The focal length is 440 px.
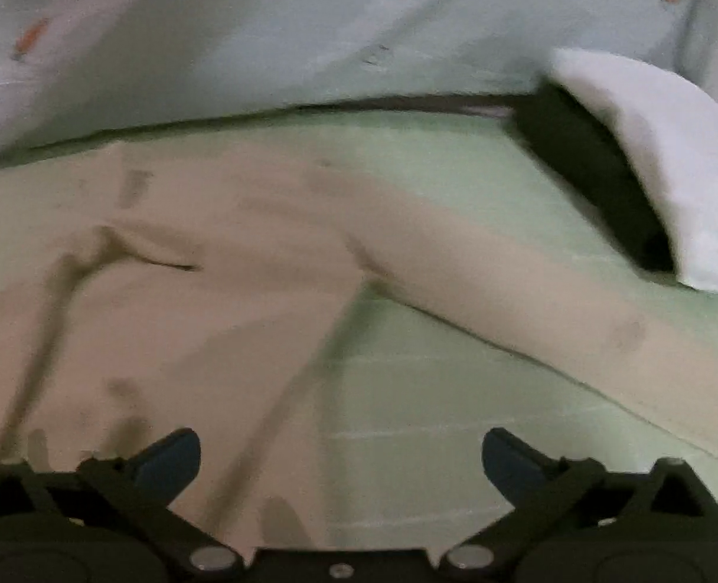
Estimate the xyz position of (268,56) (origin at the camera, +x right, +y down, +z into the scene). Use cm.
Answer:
(-9.8, -26.4, 43.6)

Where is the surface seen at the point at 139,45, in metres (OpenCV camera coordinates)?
(-0.243, -0.284, 0.396)

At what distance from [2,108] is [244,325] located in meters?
0.498

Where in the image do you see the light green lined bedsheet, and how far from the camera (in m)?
(431,385), 0.229 m

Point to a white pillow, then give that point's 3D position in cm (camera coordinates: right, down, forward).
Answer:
(678, 168), at (25.5, -10.4, 27.5)

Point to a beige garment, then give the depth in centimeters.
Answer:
(194, 327), 24.4 centimeters

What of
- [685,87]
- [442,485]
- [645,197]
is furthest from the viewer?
[685,87]

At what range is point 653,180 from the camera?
11.51 inches

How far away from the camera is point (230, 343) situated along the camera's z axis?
237 millimetres

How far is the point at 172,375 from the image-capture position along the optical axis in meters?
0.217

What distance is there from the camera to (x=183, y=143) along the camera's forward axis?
1.500ft

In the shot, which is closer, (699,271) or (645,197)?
(699,271)

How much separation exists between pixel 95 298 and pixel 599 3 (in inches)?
23.82

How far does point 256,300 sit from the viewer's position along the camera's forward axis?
26.6cm

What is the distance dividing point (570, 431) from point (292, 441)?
14.6cm

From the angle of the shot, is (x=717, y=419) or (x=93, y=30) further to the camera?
(x=93, y=30)

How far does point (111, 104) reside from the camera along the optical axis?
0.448 m

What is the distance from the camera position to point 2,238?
0.323m

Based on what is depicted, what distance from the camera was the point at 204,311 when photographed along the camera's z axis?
0.833ft

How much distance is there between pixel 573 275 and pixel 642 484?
0.882 feet
